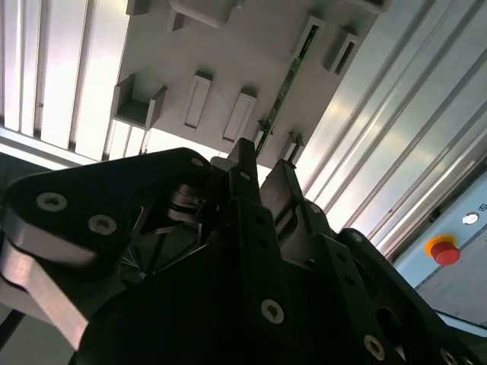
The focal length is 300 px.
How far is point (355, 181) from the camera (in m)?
0.365
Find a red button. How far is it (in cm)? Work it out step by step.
Location: (445, 254)
Edge pixels: (436, 261), (454, 245)
Apparent span = sqrt((454 - 436)^2 + (261 - 245)^2) = 24 px
True span ≈ 2.8 cm
Depth = focal length * true span / apparent span = 300 * 2.8 / 24 = 35.0 cm
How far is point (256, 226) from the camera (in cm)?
8.9
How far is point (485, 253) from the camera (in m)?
0.379
